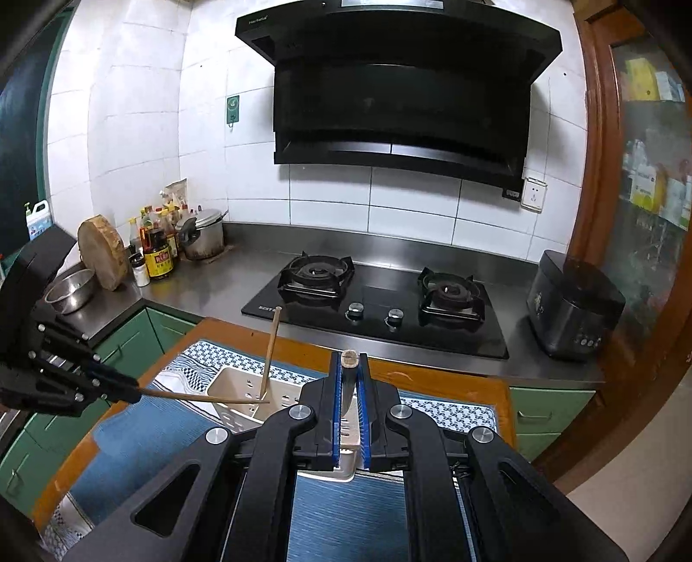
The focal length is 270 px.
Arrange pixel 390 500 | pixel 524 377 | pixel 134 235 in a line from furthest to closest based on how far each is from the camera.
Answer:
pixel 134 235 → pixel 524 377 → pixel 390 500

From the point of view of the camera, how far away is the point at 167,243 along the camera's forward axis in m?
0.88

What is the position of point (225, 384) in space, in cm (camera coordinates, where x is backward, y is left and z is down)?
(-32.3, 16.3, 12.3)

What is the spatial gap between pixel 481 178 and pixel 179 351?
1.02m

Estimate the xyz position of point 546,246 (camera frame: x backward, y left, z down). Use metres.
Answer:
(-0.823, -0.799, -0.190)

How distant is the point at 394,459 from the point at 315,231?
40.50 inches

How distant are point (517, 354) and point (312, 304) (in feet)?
1.96

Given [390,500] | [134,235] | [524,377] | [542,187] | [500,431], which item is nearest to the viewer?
[390,500]

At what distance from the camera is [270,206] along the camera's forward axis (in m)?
1.06

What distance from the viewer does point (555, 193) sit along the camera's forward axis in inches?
28.27

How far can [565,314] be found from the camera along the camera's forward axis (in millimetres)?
510

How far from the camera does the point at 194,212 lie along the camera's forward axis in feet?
3.67

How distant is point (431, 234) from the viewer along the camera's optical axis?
0.95 m

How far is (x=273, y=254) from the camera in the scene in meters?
1.10

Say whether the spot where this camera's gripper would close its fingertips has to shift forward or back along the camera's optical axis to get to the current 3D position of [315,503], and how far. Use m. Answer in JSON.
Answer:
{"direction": "forward", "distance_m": 0.155}

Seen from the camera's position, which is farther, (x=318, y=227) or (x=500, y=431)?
(x=318, y=227)

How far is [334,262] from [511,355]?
0.64 m

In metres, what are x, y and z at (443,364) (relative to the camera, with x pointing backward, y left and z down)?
(-0.575, -0.229, 0.163)

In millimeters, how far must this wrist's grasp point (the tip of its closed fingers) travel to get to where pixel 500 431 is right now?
433

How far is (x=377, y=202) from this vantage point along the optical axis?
947mm

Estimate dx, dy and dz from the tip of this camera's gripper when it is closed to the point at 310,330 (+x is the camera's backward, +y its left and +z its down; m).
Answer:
(-0.541, 0.089, 0.056)

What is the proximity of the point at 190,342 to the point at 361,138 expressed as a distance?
2.677 ft

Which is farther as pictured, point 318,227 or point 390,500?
point 318,227

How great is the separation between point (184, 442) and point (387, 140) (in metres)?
0.98

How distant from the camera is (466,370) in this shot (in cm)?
55.6

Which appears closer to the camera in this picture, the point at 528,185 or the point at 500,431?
the point at 500,431

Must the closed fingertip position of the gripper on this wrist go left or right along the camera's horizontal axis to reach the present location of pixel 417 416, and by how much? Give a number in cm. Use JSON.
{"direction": "right", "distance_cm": 2.2}
